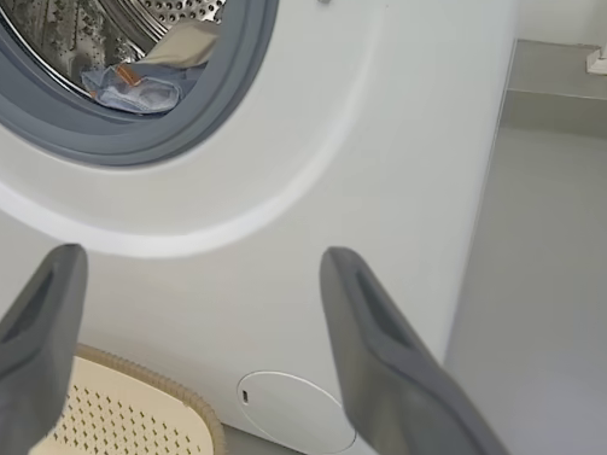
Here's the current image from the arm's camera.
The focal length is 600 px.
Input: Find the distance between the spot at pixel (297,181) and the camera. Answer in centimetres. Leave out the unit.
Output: 40
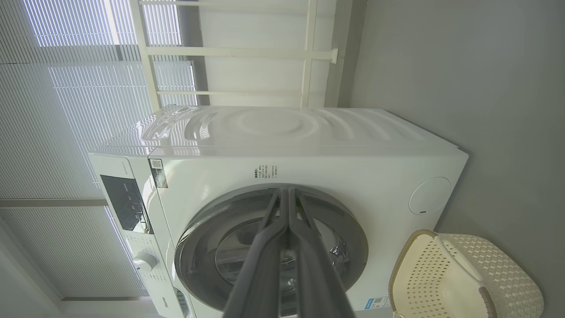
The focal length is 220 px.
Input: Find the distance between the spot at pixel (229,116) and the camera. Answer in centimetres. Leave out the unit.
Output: 62
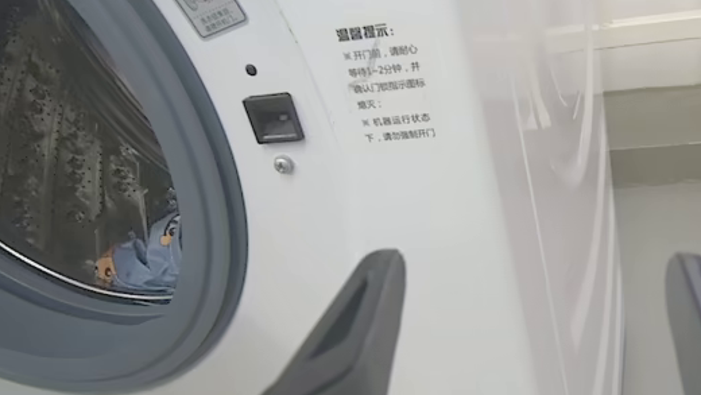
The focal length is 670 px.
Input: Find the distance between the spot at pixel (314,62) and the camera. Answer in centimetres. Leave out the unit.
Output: 25
